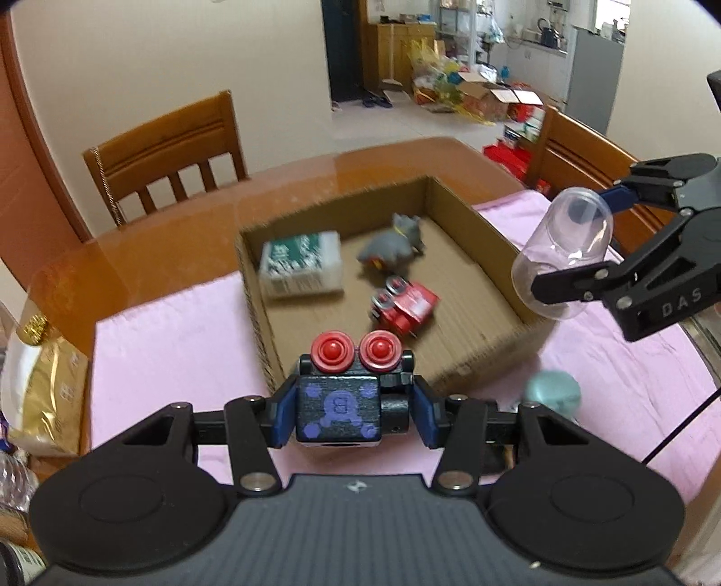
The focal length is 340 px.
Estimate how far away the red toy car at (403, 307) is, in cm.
30.5
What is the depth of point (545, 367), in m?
0.297
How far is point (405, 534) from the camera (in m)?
0.046
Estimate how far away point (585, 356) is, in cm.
29.9
